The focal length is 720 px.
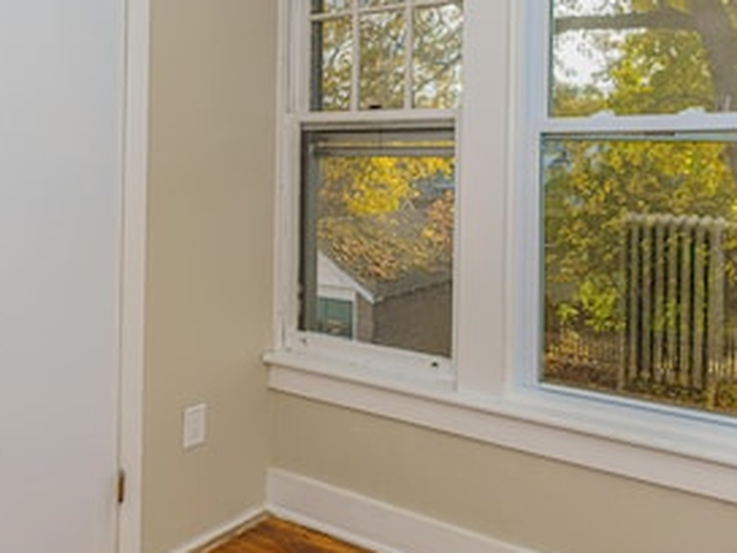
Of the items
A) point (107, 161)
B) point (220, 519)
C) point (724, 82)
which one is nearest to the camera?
point (724, 82)

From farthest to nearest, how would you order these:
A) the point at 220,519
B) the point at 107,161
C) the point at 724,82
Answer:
1. the point at 220,519
2. the point at 107,161
3. the point at 724,82

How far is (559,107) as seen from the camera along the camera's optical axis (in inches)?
76.1

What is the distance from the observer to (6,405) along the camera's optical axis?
75.2 inches

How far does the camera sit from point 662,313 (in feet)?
6.04

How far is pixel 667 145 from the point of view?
1774 millimetres

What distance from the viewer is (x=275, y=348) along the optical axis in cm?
259

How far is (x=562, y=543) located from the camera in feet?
6.63

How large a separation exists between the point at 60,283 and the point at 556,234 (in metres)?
1.32

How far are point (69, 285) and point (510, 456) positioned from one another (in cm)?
127

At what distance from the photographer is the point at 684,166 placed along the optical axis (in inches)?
69.1

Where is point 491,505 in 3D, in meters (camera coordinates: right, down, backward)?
(0.36, 0.63, -2.14)

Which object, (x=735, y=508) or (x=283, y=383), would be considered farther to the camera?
(x=283, y=383)

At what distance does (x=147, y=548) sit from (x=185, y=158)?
1126mm

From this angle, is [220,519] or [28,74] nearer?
[28,74]

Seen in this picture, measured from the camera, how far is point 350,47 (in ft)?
7.71

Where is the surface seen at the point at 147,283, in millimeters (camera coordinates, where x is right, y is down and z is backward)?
(-614, 2, -2147)

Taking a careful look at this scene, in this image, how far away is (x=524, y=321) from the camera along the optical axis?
6.71 feet

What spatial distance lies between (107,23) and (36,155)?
40 centimetres

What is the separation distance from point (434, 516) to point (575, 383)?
605mm

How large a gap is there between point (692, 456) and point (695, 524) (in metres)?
0.18

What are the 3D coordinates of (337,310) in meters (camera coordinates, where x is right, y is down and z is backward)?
(-0.09, 0.10, -2.51)
